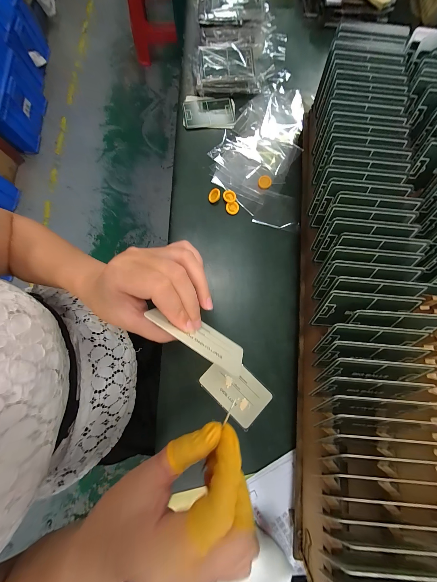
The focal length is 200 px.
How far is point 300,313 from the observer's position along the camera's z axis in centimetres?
26.4

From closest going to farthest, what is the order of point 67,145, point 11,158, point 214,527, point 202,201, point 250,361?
point 214,527, point 250,361, point 202,201, point 11,158, point 67,145

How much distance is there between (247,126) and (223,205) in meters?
0.138

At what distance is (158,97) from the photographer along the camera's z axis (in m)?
1.277

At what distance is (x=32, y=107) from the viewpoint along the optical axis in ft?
3.752

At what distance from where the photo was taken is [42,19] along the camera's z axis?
4.268ft

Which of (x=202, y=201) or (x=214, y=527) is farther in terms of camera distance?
(x=202, y=201)

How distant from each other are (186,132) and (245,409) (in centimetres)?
43.3

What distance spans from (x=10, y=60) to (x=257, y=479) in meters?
1.985

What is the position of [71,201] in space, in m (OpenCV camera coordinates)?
(-0.852, -0.521, 1.166)

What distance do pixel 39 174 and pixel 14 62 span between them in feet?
1.786

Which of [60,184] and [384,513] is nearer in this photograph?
[384,513]

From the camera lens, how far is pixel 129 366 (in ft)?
1.174

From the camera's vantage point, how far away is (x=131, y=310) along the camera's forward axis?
0.560 feet

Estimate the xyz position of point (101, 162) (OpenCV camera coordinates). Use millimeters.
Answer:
(-712, -782, 1218)

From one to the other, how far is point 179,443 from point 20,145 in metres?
1.733

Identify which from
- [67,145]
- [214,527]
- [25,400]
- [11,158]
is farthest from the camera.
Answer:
[67,145]

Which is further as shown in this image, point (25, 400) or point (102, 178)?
point (102, 178)

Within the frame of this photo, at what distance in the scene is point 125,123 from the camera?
4.159 feet

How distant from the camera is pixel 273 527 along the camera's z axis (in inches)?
9.23

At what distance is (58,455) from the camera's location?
29.2cm

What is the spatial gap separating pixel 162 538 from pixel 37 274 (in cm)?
28.3

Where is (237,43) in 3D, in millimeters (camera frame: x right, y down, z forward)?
(30, -391, 316)
